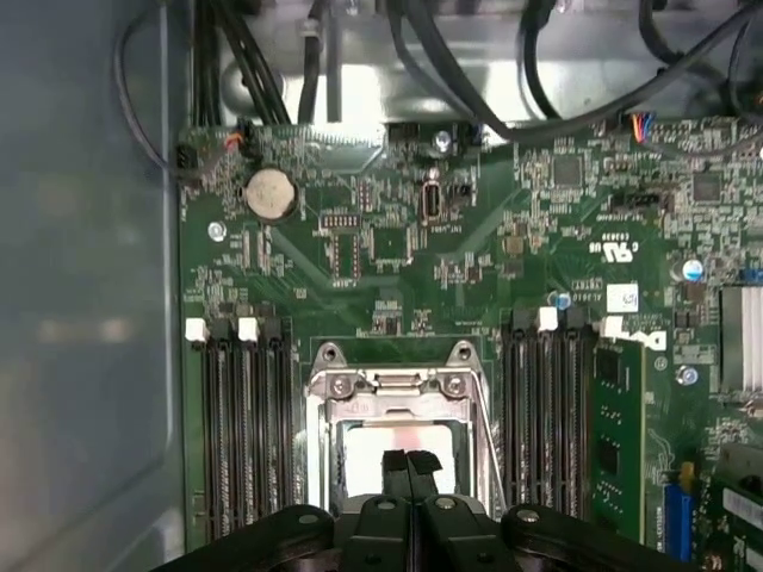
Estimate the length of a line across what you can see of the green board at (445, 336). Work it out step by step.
Actual span: about 20.7 cm
Endpoints: (210, 336), (719, 337)
Apparent span = sqrt((719 - 210)^2 + (337 - 336)^2) = 509 px
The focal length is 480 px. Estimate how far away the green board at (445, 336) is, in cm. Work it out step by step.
Depth = focal length * actual span / apparent span = 480 * 20.7 / 509 = 19.5 cm
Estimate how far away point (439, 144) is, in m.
0.196
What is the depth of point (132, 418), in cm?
16.5
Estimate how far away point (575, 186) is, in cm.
19.6
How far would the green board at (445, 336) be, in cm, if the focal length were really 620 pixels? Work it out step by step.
Depth = focal length * actual span / apparent span = 620 * 20.7 / 509 = 25.2 cm
